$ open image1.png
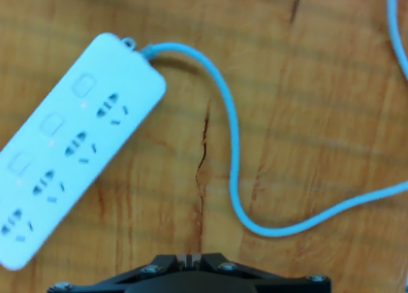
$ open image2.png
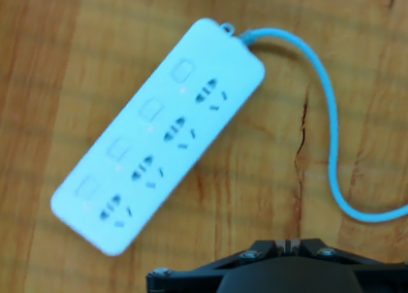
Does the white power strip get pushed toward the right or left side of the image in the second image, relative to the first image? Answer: Right.
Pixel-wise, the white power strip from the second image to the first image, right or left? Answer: Left.
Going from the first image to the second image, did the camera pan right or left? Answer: Left.
